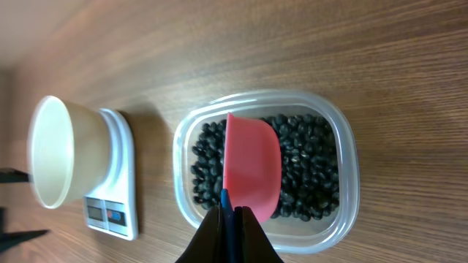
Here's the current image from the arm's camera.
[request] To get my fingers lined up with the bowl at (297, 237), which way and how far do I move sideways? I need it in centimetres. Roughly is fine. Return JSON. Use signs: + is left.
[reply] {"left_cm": -5}
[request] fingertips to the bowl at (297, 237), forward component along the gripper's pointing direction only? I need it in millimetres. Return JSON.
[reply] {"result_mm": 52}
